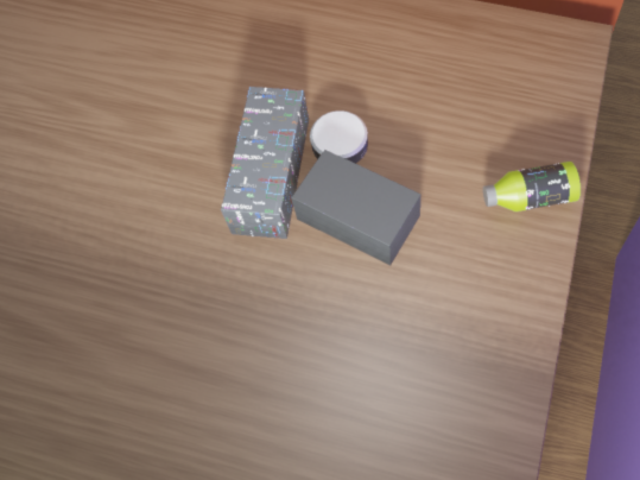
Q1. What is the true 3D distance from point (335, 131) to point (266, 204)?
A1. 173 millimeters

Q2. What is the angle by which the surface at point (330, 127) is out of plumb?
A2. 90°

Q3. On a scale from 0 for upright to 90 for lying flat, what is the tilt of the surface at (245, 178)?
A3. 90°

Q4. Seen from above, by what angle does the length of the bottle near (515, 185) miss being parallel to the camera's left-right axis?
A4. 8°

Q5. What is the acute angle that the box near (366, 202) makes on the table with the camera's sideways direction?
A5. 31°

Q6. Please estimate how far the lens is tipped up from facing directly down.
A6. 26°

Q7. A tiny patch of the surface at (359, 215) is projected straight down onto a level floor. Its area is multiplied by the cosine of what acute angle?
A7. 0°

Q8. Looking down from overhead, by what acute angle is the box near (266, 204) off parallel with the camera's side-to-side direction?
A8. 82°

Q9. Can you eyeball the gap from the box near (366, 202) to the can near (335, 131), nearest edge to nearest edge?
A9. 7 millimeters

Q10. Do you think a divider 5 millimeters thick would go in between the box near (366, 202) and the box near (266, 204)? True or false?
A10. True

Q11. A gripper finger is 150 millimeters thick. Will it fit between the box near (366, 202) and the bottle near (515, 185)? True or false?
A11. False

